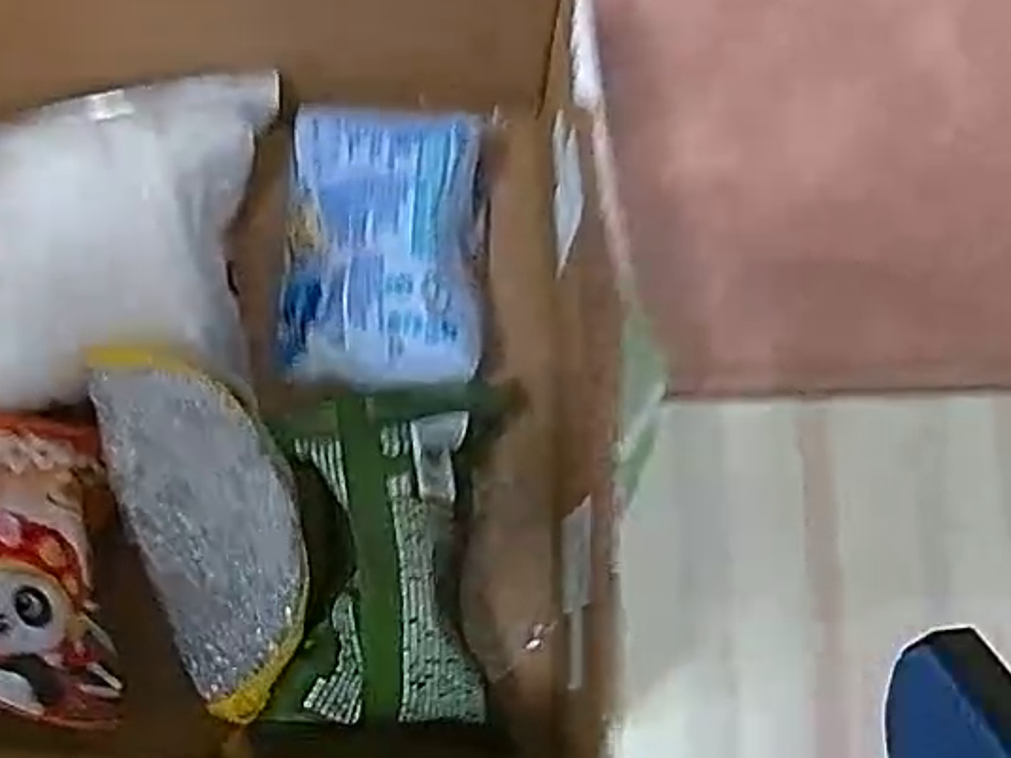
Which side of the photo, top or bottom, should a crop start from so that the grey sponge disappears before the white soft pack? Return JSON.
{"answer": "bottom"}
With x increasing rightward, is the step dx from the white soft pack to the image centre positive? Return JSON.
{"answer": "yes"}
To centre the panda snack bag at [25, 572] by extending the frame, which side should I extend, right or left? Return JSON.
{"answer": "left"}
